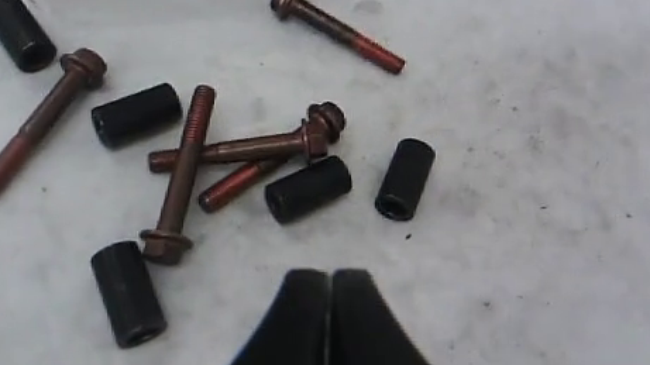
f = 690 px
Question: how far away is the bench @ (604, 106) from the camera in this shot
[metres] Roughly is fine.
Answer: approximately 0.36 m

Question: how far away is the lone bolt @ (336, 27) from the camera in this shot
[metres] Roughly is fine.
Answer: approximately 0.34 m

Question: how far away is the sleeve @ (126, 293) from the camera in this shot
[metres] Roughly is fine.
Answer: approximately 0.24 m

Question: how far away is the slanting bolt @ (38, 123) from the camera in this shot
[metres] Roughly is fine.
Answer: approximately 0.28 m

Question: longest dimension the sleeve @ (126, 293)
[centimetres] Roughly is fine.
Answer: approximately 4 cm

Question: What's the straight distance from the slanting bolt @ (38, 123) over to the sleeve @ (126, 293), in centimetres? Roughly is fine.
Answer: approximately 8 cm

